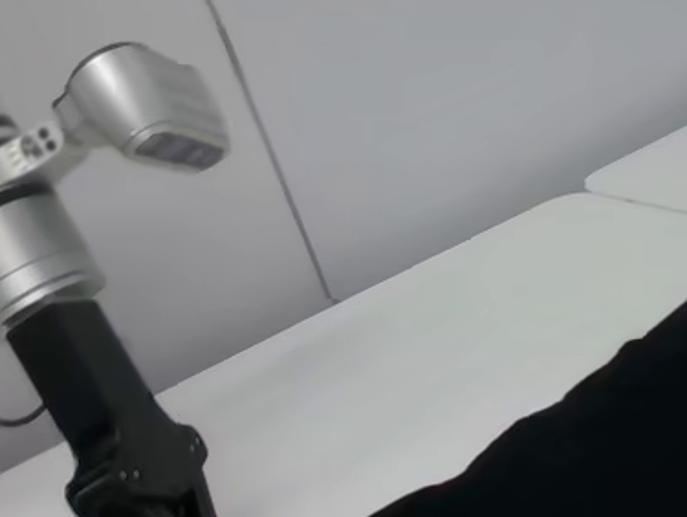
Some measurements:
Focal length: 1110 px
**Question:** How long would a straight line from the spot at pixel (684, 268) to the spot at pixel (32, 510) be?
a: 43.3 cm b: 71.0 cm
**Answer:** a

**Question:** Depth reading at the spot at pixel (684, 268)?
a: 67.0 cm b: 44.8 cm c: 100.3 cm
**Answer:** a

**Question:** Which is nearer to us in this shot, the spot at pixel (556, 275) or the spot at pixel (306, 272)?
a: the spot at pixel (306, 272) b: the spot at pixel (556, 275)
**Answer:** b

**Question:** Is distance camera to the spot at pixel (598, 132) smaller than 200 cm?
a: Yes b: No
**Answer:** a

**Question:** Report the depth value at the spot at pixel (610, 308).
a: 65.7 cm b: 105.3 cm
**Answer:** a

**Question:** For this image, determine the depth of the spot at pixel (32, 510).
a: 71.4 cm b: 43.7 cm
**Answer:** a

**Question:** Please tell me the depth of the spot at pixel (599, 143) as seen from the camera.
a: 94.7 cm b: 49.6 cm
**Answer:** a

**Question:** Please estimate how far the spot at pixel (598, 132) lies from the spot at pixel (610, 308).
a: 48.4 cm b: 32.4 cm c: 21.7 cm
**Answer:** b

